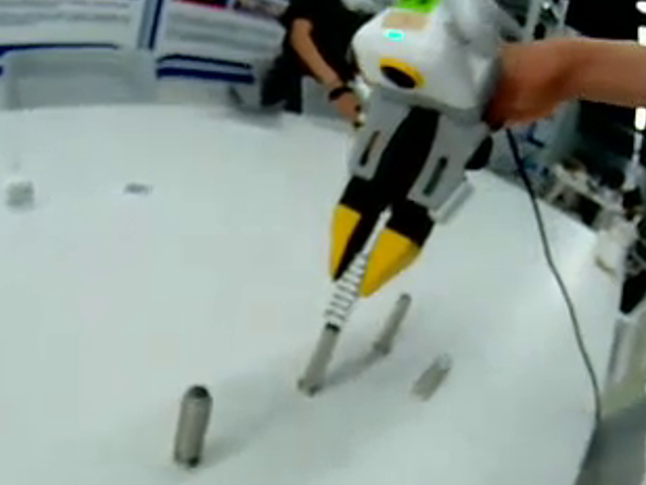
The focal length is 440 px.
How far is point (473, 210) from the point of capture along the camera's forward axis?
3.376 feet

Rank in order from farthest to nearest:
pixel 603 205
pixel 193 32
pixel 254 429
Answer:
pixel 603 205 > pixel 193 32 > pixel 254 429

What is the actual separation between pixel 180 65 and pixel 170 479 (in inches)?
98.12

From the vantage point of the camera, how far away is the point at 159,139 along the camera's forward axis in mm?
813

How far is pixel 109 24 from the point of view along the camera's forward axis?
187.1cm

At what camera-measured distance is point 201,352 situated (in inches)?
12.45

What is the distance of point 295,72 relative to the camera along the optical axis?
1.634m

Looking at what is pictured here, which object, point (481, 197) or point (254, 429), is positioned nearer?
point (254, 429)

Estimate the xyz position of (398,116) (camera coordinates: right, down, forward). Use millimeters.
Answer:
(50, -82, 277)

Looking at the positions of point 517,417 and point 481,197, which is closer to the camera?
point 517,417

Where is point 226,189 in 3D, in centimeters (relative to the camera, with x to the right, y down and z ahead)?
(-14.0, -8.1, 64.7)

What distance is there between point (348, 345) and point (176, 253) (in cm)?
19.5

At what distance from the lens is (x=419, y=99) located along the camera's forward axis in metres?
0.257

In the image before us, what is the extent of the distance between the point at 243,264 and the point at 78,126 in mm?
593

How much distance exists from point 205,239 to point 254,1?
246.1 centimetres

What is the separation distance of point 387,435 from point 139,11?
2.353 meters

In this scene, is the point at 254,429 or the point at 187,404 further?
the point at 254,429

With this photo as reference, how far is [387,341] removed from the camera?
383 mm

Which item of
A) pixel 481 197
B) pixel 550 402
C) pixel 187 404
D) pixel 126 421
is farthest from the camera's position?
pixel 481 197

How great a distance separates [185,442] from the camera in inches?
8.38

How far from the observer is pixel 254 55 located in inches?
103.96

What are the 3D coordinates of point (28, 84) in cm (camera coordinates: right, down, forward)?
(-68.1, -41.5, 85.3)

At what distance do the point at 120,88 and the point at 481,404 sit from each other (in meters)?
1.117
